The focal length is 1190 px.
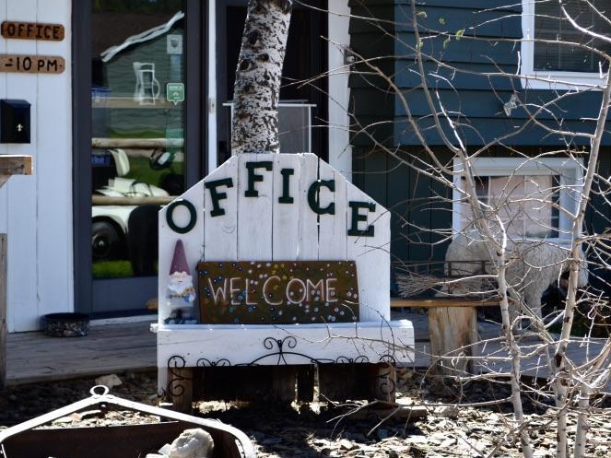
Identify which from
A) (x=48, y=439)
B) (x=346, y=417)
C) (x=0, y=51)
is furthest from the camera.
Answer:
(x=0, y=51)

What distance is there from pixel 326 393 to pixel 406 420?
48 centimetres

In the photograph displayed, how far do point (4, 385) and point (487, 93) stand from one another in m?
4.74

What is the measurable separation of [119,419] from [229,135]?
10.9ft

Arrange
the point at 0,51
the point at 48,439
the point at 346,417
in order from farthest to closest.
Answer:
1. the point at 0,51
2. the point at 346,417
3. the point at 48,439

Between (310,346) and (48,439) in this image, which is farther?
(310,346)

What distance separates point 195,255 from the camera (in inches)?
231

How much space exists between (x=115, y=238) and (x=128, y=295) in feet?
1.35

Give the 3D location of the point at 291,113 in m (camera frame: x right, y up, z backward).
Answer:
(-0.10, 0.84, -8.68)

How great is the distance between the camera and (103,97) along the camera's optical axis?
8.17 metres

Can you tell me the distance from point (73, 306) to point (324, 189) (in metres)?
2.76

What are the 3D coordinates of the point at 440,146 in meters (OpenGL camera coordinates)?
(1.06, 0.65, -9.34)

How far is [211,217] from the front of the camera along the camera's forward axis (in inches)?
230

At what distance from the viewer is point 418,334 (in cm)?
778

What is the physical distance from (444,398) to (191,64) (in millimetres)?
3377

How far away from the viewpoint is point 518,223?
915 centimetres

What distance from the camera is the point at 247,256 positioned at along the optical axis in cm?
592

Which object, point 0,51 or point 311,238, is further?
point 0,51

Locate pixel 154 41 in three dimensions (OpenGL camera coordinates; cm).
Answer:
(-105, 131, -836)

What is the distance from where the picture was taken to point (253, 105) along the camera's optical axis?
6.09 meters

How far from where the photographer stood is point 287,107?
8.64 m

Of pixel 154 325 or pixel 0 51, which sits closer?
pixel 154 325

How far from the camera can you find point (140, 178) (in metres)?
8.35
